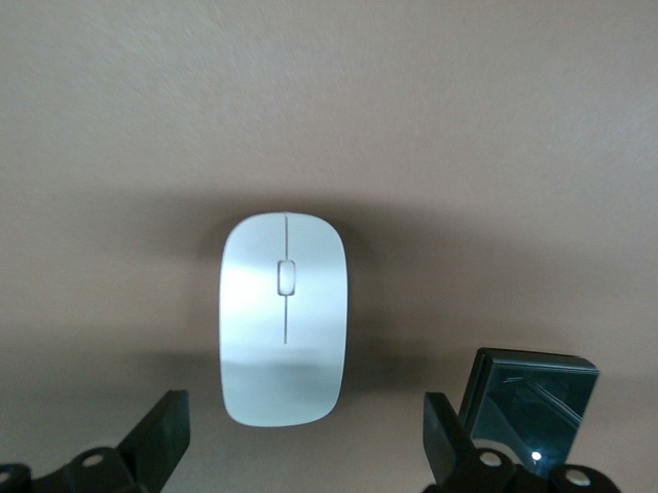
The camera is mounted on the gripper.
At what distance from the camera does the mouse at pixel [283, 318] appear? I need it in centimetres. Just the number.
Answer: 17.2
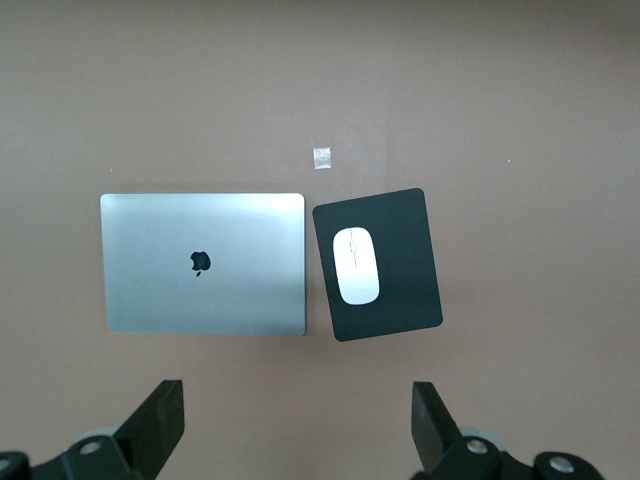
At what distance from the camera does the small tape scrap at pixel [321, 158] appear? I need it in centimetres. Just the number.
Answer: 55.4
